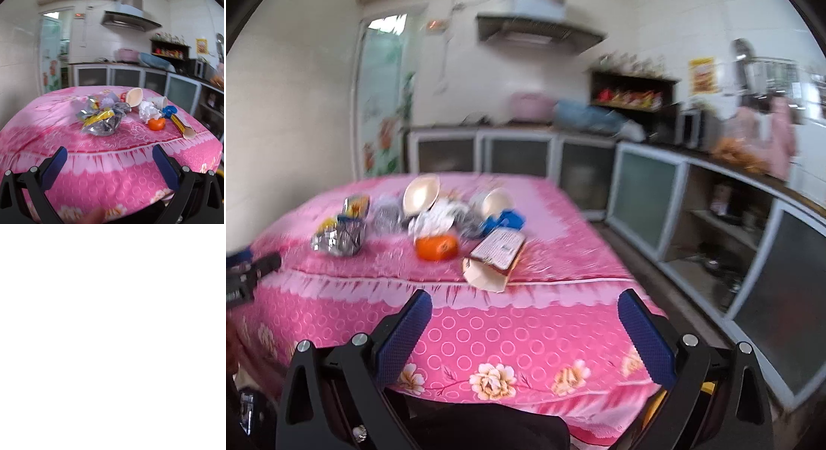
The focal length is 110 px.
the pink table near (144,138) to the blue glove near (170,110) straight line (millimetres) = 212
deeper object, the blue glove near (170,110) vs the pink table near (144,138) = blue glove
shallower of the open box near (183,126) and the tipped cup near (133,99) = open box
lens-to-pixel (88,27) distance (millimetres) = 1357
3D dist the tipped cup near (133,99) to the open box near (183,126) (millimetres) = 196
